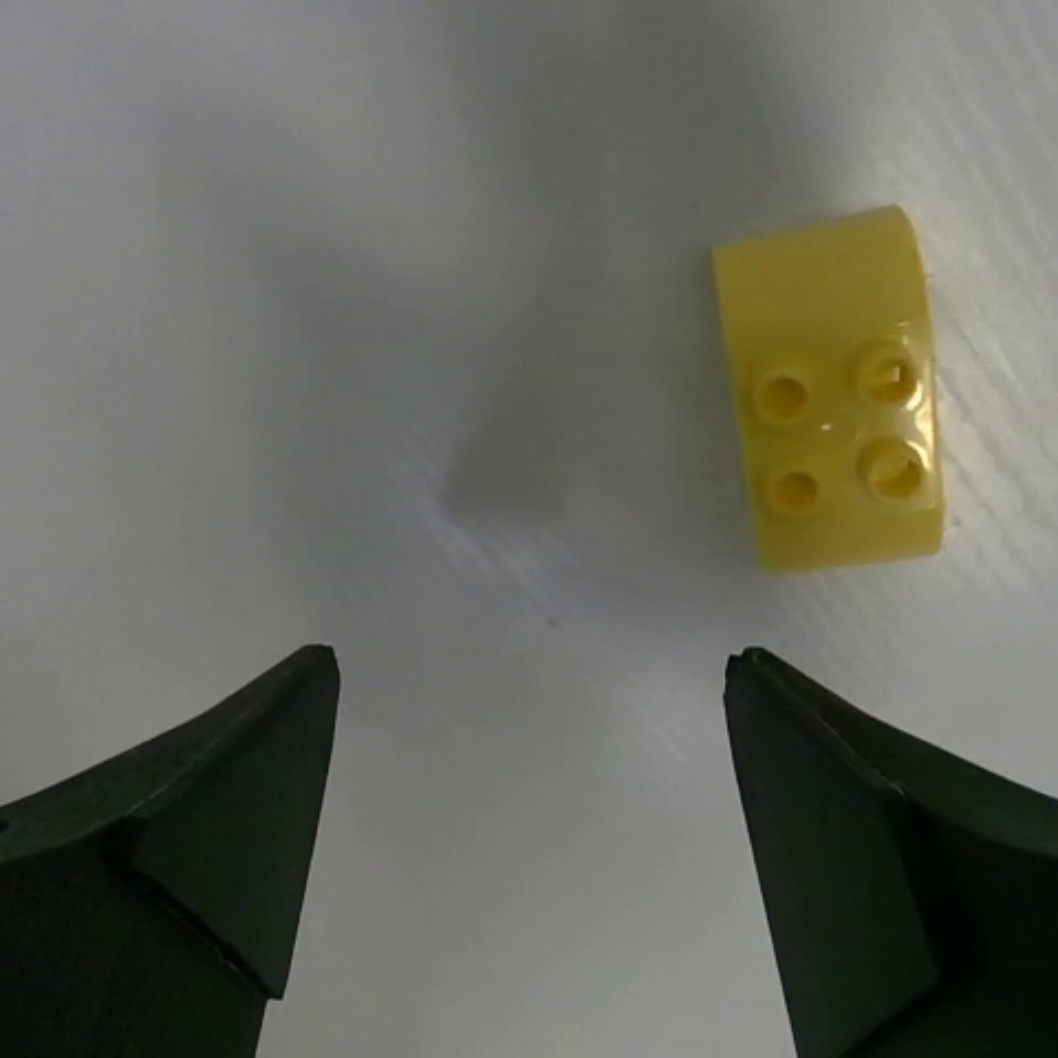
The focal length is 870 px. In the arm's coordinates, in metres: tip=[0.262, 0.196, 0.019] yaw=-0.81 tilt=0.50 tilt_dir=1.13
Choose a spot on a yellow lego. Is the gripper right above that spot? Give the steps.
Yellow lego: pixel (825, 318)
Where the gripper would land: (563, 580)
Error right in the picture ≈ 0.045 m
Error up in the picture ≈ 0.057 m
Picture right, in the arm's axes = (cos(yaw), sin(yaw)) = (cos(-0.81), sin(-0.81)) = (0.689, -0.724)
Picture up, in the arm's axes = (-sin(yaw), cos(yaw)) = (0.724, 0.689)
Move = error right × picture right + error up × picture up = 0.045 × (0.689, -0.724) + 0.057 × (0.724, 0.689) = (0.072, 0.007) m
New position = tip + move = (0.262, 0.196) + (0.072, 0.007) = (0.334, 0.203) m
Distance to move = √(0.072² + 0.007²) = 0.072 m
Lined up (within 0.02 m)? 0.072 ≥ 0.02, so no
